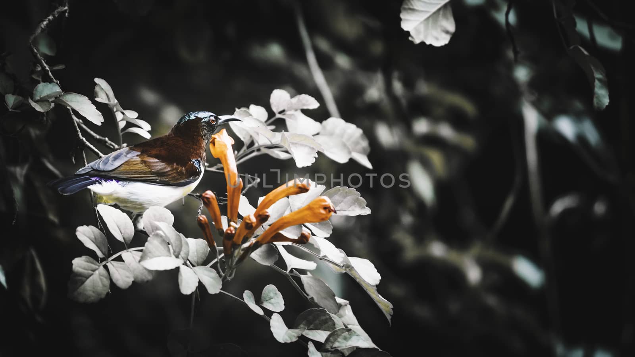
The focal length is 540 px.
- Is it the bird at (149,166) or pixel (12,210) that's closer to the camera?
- the bird at (149,166)
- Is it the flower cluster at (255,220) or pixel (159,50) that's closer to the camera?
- the flower cluster at (255,220)
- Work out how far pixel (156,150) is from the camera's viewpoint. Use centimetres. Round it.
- 27 centimetres
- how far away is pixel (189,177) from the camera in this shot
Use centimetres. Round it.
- 27 centimetres
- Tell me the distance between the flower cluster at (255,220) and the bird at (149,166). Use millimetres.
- 59 millimetres
